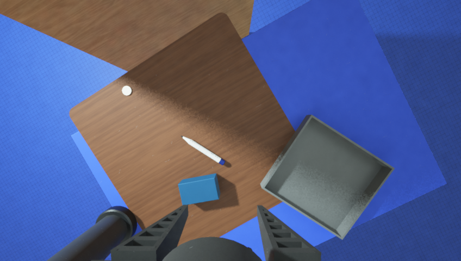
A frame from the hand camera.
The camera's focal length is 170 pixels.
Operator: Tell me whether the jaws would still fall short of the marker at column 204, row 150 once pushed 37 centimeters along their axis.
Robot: no
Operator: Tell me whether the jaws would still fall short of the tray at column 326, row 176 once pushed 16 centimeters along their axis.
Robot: yes
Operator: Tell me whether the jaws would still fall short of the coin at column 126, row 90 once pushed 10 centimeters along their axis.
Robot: yes
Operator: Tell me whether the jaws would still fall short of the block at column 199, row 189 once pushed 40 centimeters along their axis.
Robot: no
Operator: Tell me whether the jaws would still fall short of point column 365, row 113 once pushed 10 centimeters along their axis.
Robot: yes
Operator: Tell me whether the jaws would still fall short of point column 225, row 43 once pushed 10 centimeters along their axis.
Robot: yes
